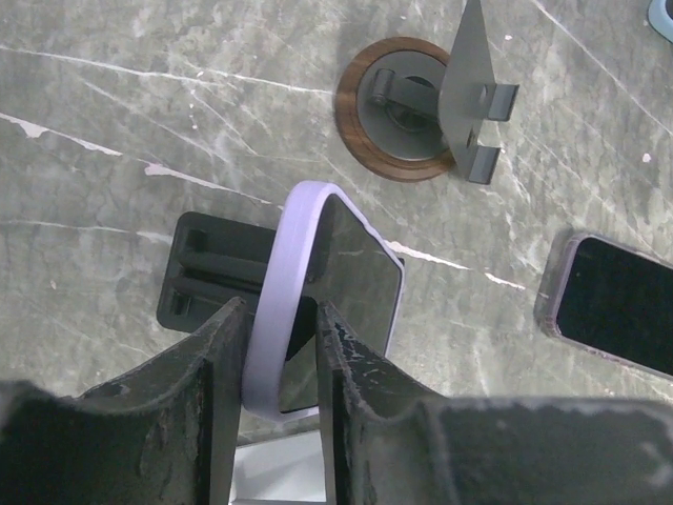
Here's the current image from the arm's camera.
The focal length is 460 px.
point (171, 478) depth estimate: 62 millimeters
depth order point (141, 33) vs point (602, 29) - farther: Point (602, 29)
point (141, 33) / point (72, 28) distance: 40 millimeters
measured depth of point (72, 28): 258 millimeters
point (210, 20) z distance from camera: 277 millimeters
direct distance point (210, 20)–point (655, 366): 370 millimeters
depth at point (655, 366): 321 millimeters
